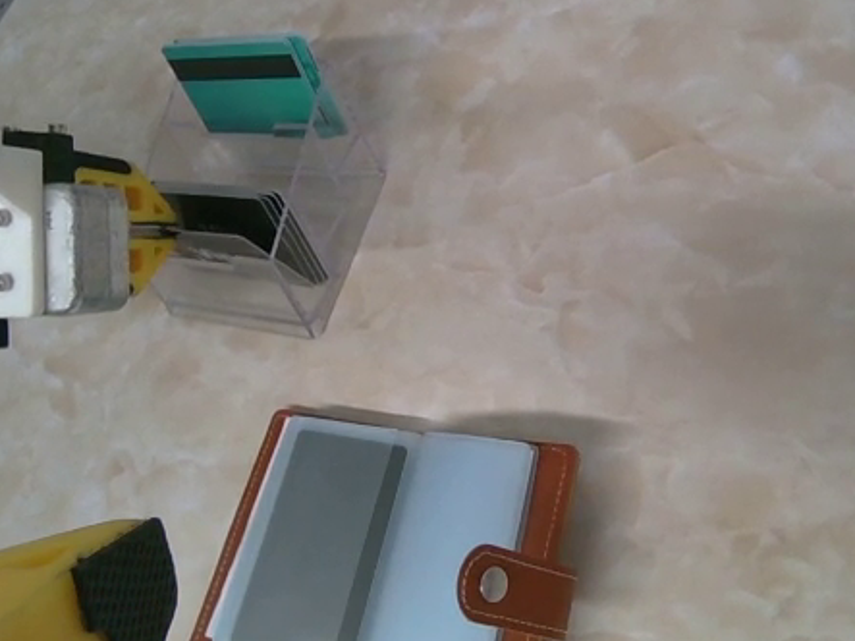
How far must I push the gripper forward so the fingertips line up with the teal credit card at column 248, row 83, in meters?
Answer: Roughly 0.308 m ahead of the tips.
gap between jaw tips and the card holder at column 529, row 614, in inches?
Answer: That's about 5.9 in.
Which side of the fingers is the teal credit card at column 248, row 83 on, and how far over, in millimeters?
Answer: For the teal credit card at column 248, row 83: 142 mm left.
